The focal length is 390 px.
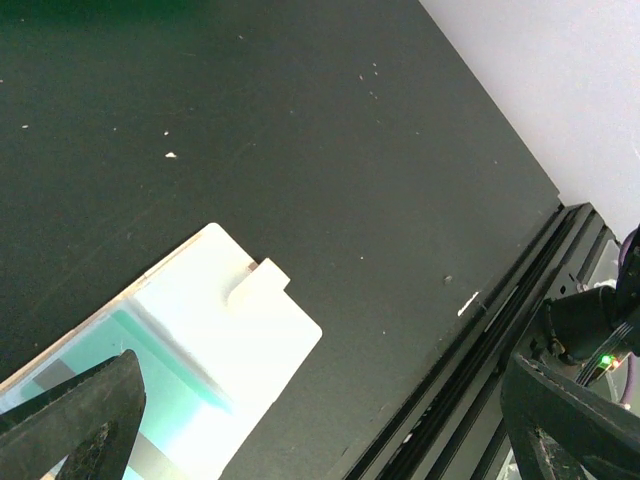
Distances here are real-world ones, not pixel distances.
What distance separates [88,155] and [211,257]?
0.095m

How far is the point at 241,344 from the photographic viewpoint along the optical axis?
0.751 ft

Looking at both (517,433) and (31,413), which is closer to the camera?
(31,413)

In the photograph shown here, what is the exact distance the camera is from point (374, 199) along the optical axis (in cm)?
35.0

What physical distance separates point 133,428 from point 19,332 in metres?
0.134

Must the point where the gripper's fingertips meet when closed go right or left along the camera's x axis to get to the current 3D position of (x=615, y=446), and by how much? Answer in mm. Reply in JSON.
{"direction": "right", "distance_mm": 45}

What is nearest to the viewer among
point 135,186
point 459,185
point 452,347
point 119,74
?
point 135,186

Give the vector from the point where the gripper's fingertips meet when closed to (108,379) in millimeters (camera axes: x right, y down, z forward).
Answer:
(-45, -5, -15)

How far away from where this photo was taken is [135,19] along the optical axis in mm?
295

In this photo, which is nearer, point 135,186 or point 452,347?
point 135,186

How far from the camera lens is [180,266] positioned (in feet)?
0.754

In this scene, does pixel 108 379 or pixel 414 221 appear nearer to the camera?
pixel 108 379

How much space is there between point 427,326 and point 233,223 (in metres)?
0.176

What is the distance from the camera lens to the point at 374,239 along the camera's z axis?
0.330 m

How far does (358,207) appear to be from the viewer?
33.5cm

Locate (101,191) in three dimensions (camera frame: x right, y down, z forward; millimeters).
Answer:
(-129, -31, 229)

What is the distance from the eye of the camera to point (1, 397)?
16.6 cm

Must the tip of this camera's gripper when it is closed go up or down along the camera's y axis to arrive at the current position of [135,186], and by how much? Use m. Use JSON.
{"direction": "up", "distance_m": 0.068}

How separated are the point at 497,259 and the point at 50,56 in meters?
0.419

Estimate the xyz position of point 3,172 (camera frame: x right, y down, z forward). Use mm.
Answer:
(-170, -38, 207)

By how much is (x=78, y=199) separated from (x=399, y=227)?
0.246 metres

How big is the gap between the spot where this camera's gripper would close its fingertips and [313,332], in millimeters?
166

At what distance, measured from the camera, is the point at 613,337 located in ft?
1.083

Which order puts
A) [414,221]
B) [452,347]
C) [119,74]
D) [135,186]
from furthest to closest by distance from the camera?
[414,221] → [452,347] → [119,74] → [135,186]

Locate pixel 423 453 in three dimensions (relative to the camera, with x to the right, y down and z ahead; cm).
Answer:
(7.1, 14.5, 26.9)

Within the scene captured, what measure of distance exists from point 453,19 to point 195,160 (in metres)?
0.556

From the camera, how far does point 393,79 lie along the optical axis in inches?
17.93
